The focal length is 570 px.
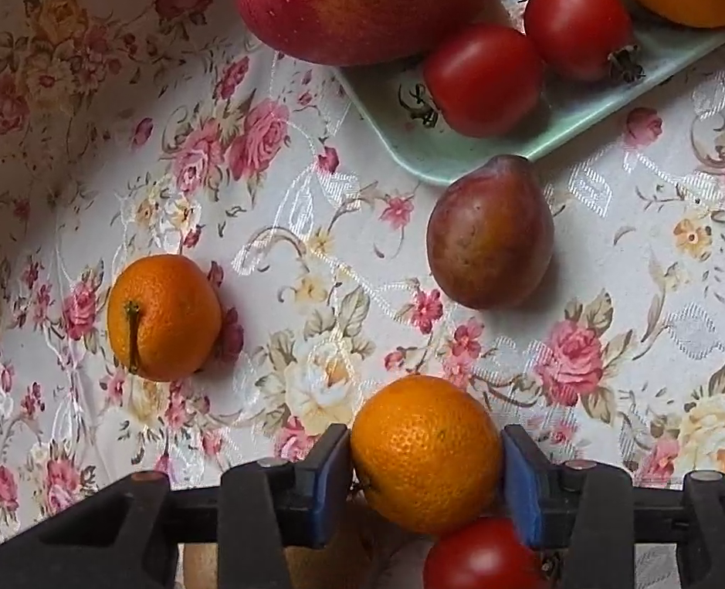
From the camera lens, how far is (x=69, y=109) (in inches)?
8.55

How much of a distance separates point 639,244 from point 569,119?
0.043 meters

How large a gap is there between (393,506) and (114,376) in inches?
5.69

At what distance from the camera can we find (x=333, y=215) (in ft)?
0.620

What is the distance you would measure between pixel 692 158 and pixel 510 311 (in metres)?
0.073

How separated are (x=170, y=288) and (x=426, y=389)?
96 mm

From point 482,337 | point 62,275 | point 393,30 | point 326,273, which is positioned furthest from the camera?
point 62,275

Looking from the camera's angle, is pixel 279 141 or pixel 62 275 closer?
pixel 279 141

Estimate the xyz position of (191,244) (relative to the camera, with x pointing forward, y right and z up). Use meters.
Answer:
(0.207, -0.064, 0.018)

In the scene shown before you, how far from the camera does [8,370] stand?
9.62 inches

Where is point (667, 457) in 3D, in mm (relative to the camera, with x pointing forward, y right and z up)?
(142, 85, -47)

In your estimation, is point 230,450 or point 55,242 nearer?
point 230,450

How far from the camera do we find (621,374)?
0.150 meters

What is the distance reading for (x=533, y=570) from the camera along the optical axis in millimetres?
116

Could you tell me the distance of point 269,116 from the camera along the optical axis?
0.669 ft

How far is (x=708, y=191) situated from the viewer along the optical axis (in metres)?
0.146

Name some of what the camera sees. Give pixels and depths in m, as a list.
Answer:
- small mandarin (426, 454): 0.116 m
- floral cloth (646, 272): 0.151 m
- stemmed mandarin (164, 319): 0.175 m
- plum (489, 234): 0.139 m

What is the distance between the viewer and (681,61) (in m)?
0.142
